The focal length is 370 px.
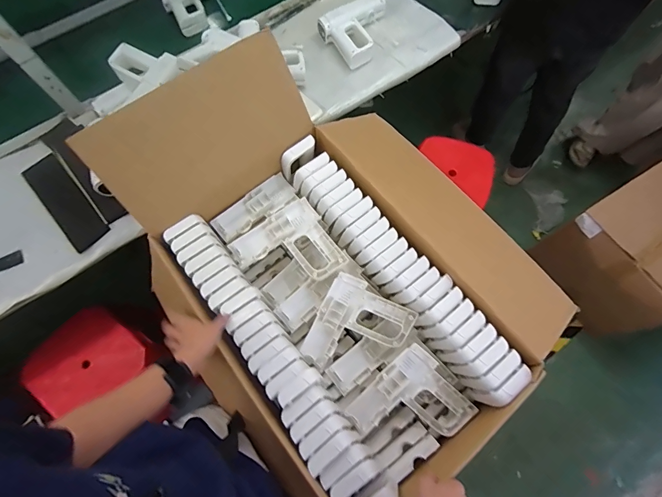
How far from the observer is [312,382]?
2.237ft

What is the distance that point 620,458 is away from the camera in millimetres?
1437

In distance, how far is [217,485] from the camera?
409 millimetres

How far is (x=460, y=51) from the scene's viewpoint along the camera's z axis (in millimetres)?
1358

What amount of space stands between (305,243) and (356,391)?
0.333 meters

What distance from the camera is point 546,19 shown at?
1.173 metres

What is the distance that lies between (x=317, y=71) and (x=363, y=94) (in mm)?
160

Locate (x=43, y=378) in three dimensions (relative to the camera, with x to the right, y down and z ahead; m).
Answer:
(-0.802, 0.362, 1.044)

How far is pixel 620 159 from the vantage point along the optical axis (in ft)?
5.847

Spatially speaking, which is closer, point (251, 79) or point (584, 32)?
point (251, 79)

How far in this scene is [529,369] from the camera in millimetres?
679

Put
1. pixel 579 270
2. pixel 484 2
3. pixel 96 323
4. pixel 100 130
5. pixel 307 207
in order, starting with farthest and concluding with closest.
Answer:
1. pixel 579 270
2. pixel 484 2
3. pixel 96 323
4. pixel 307 207
5. pixel 100 130

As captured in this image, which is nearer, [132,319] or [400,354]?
[400,354]

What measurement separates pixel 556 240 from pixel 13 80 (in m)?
1.981

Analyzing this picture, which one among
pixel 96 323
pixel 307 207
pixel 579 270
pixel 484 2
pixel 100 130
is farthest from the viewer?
pixel 579 270

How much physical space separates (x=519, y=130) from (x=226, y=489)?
1621mm

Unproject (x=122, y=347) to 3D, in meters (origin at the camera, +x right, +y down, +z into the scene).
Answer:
(-0.635, 0.303, 1.138)

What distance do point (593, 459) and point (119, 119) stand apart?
1.932 m

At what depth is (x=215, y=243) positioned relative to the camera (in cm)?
80.1

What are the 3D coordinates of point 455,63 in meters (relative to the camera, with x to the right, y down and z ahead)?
(0.462, -0.690, 1.391)

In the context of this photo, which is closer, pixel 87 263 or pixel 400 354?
pixel 400 354

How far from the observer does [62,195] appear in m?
1.033

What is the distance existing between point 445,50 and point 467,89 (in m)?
0.382
